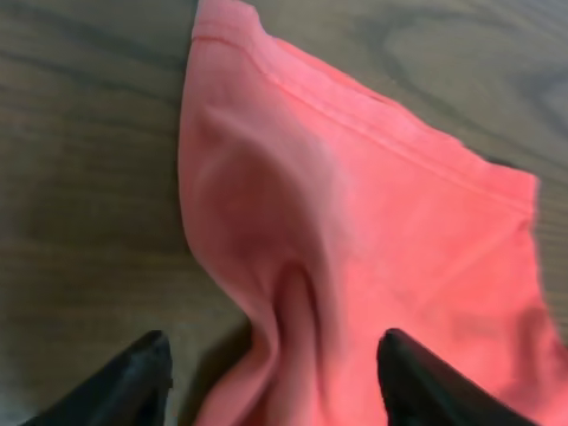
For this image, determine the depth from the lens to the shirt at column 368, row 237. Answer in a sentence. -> Seen from the camera, the shirt at column 368, row 237 lies at a depth of 16.9 centimetres.
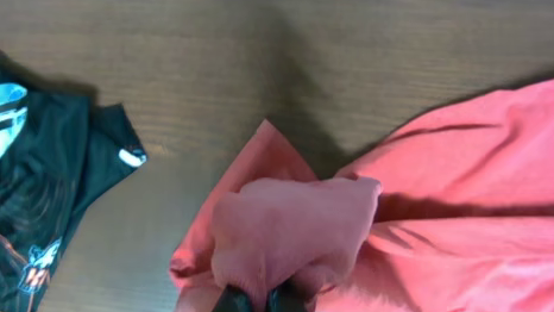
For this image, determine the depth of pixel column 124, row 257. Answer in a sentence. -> Seen from the camera, pixel column 124, row 257 lies at a depth of 42.1 centimetres.
